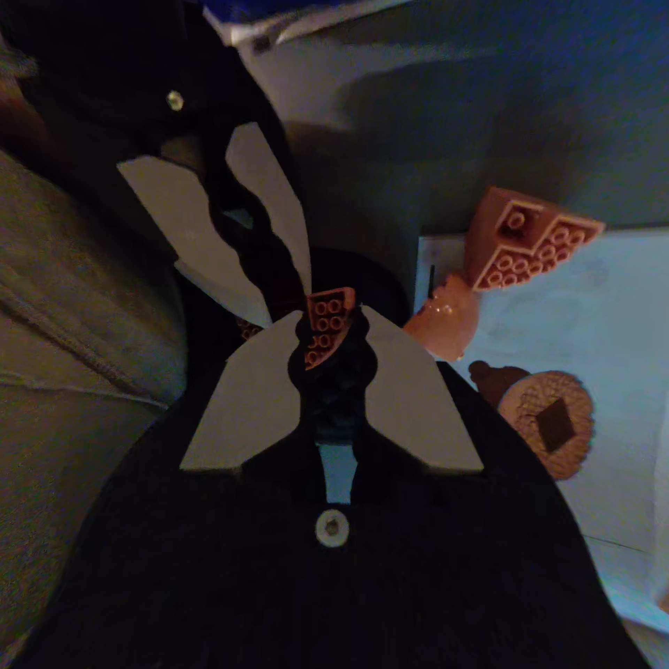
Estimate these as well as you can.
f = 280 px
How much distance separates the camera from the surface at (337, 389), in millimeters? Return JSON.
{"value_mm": 175}

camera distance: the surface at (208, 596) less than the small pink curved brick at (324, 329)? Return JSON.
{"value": true}

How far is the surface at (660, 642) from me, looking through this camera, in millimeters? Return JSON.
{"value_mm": 140}

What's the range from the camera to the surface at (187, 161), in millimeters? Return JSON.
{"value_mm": 137}

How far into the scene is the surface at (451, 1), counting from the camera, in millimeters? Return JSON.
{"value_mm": 144}

